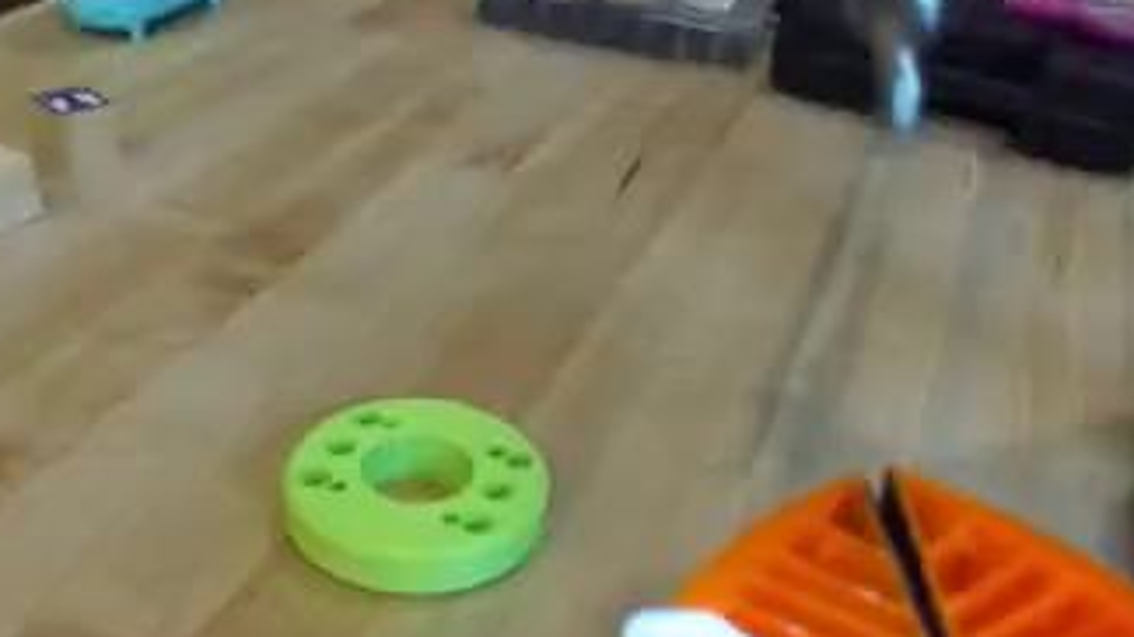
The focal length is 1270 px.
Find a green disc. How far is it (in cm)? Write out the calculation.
Location: (418, 484)
Edges: (285, 497), (547, 497)
Apparent span = 547 - 285 = 262 px
True span ≈ 8.6 cm
Distance = focal length * true span / apparent span = 1270 * 8.6 / 262 = 41.7 cm
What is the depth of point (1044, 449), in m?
0.512
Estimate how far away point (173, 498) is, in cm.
43.3
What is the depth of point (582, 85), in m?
0.791
